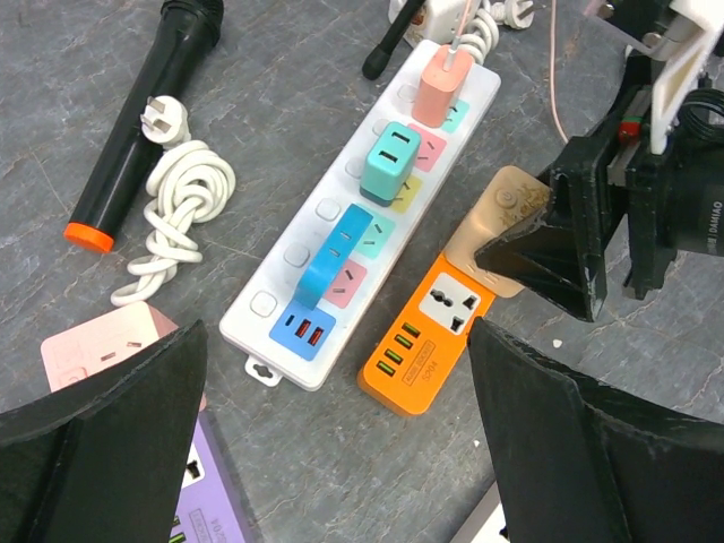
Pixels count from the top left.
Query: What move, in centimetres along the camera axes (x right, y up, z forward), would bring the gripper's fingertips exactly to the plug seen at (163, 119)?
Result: (-12.9, 12.9, 20.1)
